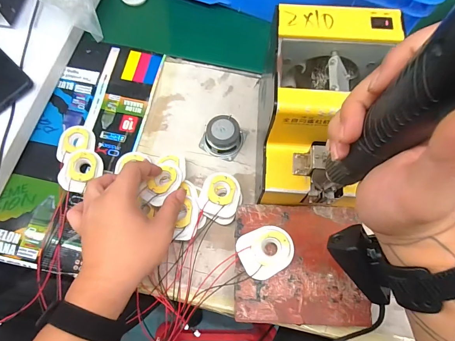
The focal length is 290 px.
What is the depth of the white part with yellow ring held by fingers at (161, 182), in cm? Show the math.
Opposite edges: (176, 166), (146, 204)
Physical size ≈ 6.1 cm
Apparent size = √((176 − 146)² + (204 − 166)²) = 48 px
Distance from the camera = focal length × physical size / apparent size = 290 × 6.1 / 48 = 36.9 cm
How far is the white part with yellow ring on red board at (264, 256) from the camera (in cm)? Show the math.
Opposite edges: (241, 264), (291, 238)
Physical size ≈ 6.1 cm
Apparent size = √((291 − 241)² + (264 − 238)²) = 56 px
Distance from the camera = focal length × physical size / apparent size = 290 × 6.1 / 56 = 31.6 cm
